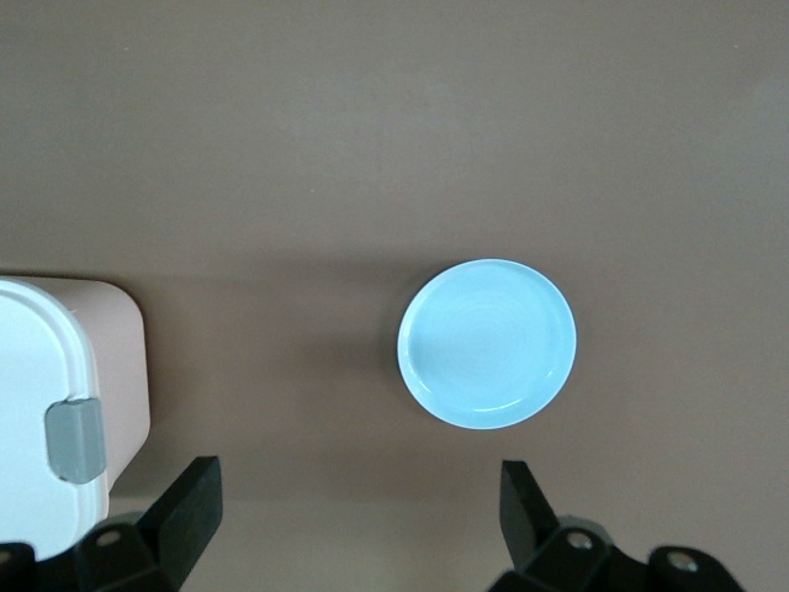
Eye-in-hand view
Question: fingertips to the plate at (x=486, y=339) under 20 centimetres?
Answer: no

